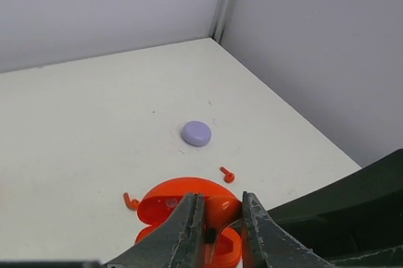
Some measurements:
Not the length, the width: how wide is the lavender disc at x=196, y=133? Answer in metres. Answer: About 0.051 m, judging by the image.
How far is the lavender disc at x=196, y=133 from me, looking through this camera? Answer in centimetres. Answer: Around 60.7 cm.
